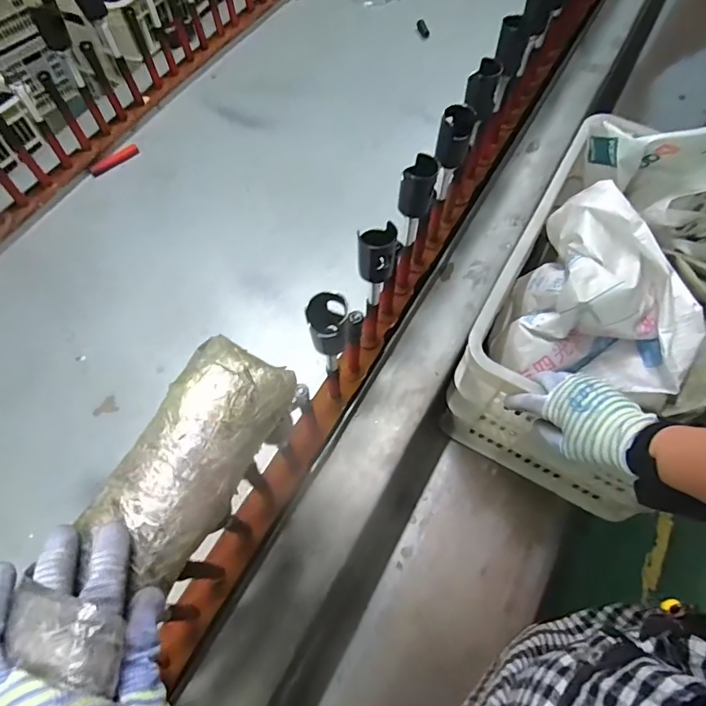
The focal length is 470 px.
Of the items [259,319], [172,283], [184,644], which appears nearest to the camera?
[184,644]

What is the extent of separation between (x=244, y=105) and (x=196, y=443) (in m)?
0.966

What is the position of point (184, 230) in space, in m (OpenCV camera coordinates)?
(-0.308, -0.224, 0.858)

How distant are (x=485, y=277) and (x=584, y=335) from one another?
183mm

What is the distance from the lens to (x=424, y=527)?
787 mm

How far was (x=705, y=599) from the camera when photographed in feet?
4.769

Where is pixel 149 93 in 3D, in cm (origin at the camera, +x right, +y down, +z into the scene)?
(-43.9, -56.1, 101.4)

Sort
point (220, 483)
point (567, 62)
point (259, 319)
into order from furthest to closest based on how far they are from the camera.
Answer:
point (567, 62), point (259, 319), point (220, 483)

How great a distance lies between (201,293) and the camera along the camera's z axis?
31.07 inches

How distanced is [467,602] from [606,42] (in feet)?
4.460

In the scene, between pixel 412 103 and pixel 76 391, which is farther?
pixel 412 103

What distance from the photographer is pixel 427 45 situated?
118.1cm

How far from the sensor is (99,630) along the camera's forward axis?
0.231 metres

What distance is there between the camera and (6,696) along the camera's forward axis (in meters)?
0.219

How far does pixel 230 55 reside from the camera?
113.2 cm

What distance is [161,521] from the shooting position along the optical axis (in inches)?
11.19

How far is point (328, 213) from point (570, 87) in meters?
0.733

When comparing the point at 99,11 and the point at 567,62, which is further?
the point at 567,62

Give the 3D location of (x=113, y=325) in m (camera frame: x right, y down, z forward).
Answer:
(-0.391, -0.045, 0.767)

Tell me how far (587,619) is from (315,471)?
45.4 cm

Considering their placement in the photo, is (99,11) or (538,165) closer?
(99,11)

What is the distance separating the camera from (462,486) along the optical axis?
824 mm

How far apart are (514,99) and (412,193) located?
563mm
